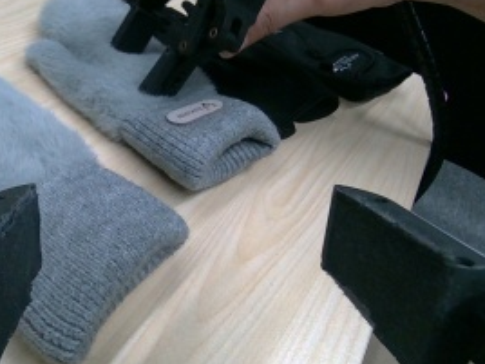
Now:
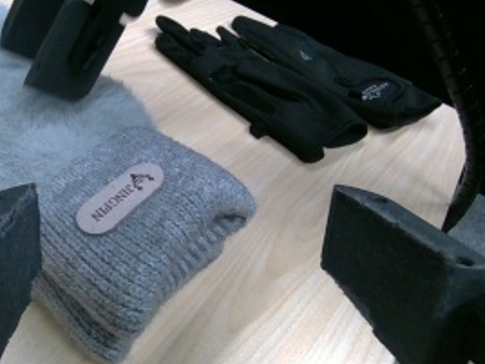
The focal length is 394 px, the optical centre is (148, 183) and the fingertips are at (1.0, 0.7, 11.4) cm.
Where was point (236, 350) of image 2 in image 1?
[205, 340]
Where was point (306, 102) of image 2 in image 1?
[276, 76]
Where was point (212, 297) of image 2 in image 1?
[180, 286]
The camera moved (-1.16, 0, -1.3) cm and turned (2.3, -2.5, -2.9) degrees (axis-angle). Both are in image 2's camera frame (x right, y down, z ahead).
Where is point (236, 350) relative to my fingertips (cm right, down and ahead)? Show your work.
Same point in image 1: (205, 340)
Lens distortion: small
With the camera's turn undone = (205, 340) rotated by (-2.3, 2.5, 2.9) degrees = (215, 363)
Shift in x = 215 - 236 = -21 px
Pixels from centre = 215 - 148 = 67 px
Depth = (focal length * move right - pixels from centre * move ahead) / shift = (394 * (-1.16) - 67 * (-1.3)) / (-21) = (-457.04 - (-87.1)) / (-21) = -369.94 / (-21) = 17.6 cm
Right of the camera = (x - centre x) * depth / focal length = (236 - 148) * 17.6 / 394 = 3.9 cm
Down from the camera = (y - centre y) * depth / focal length = (350 - 183) * 17.6 / 394 = 7.5 cm
Offset = (right, down, depth) - fingertips = (3.9, 7.5, 17.6) - (1.0, 0.7, 11.4) = (2.9, 6.8, 6.2) cm
Would closing now pinch that exact spot? no
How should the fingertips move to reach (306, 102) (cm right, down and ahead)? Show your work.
Same point in image 1: (276, 76)
Lens distortion: small
With the camera's turn undone = (276, 76) rotated by (-2.3, 2.5, 2.9) degrees = (299, 98)
Shift in x = 299 - 306 = -7 px, too small to triangulate
Depth by eye ~ 32.9 cm
Right of the camera = (x - centre x) * depth / focal length = (306 - 148) * 32.9 / 394 = 13.2 cm
Down from the camera = (y - centre y) * depth / focal length = (102 - 183) * 32.9 / 394 = -6.8 cm
Offset = (right, down, depth) - fingertips = (13.2, -6.8, 32.9) - (1.0, 0.7, 11.4) = (12.2, -7.5, 21.5) cm
Would closing now pinch that exact spot? no
